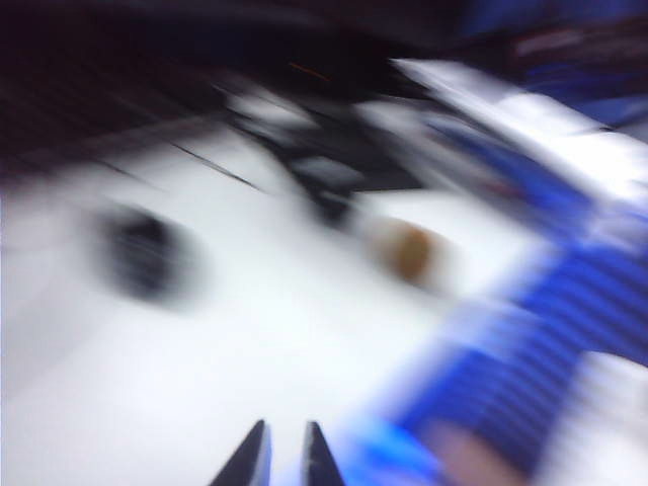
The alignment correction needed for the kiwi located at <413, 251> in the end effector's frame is 87mm to the right and 150mm down.
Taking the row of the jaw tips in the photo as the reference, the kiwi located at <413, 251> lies above it.
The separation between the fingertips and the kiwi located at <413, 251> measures 378mm.
